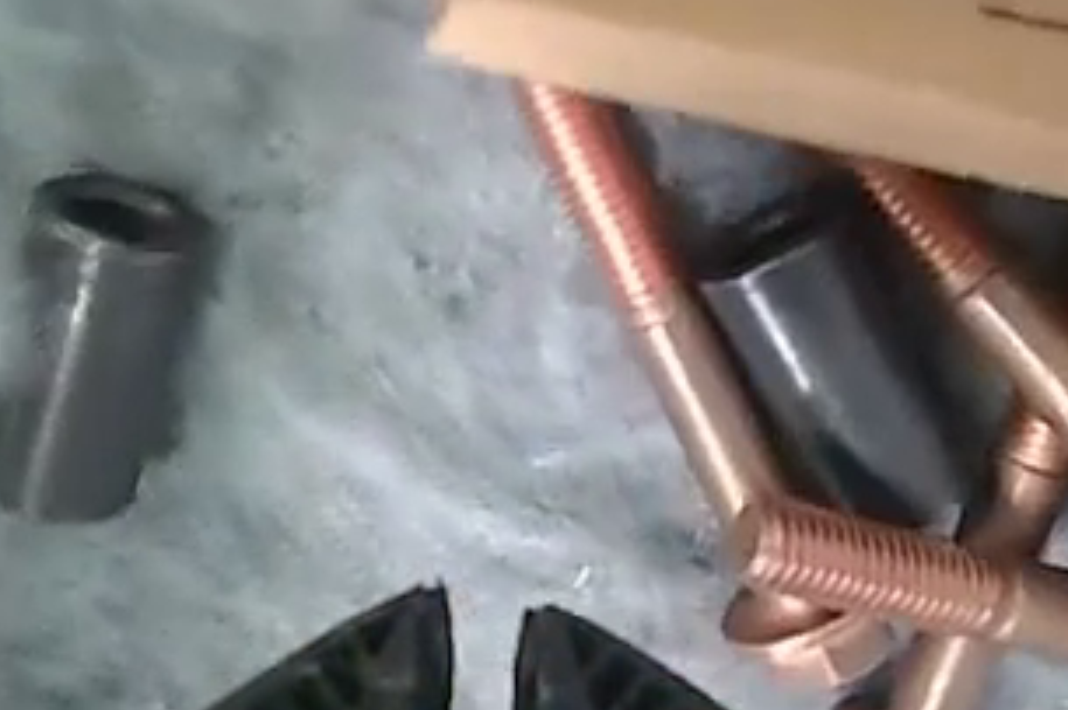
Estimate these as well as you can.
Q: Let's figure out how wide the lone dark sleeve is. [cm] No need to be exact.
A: The width of the lone dark sleeve is 2 cm.
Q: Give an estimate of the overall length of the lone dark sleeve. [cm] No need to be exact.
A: The real-world length of the lone dark sleeve comes to approximately 4 cm.
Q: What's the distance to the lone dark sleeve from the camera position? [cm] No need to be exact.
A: The camera sees the lone dark sleeve at a depth of 17 cm.
